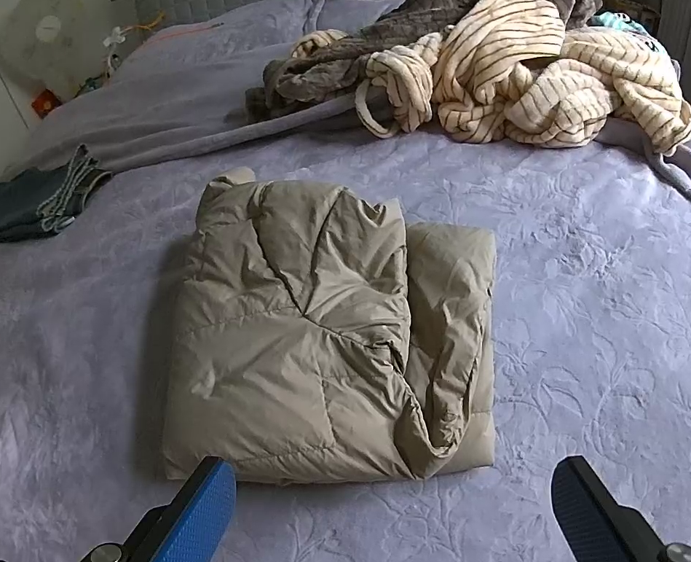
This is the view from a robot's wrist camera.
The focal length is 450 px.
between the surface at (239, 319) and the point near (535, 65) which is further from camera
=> the point near (535, 65)
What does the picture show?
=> A folded beige quilted garment lies on a lavender bedspread between the jaws of a gripper, with other fabrics behind it.
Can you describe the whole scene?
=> A beige puffy garment is folded into a neat bundle in the middle of a bed with a lavender, leaf-patterned cover. Behind it are a rumpled heap of striped cream and grey-brown fabric and a grey blanket, with a dark green folded cloth at the left. Two gripper jaws, with blue visible on the left one, reach in from the bottom of the view.
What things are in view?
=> Folded beige puffer garment, striped cream fabric, dark folded cloth, bedspread, cords, gripper jaws
